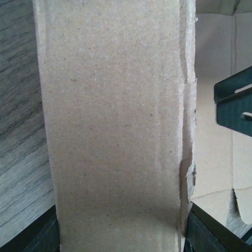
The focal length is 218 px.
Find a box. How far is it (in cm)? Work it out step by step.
Pixel: (115, 127)
Edges: (46, 132), (194, 132)
Apparent size = 194 - 46 = 148 px
Actual size ≈ 4.6 cm
Depth = focal length * actual size / apparent size = 218 * 4.6 / 148 = 6.8 cm
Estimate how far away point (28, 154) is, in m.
0.159
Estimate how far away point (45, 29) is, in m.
0.063
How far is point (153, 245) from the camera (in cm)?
7.6
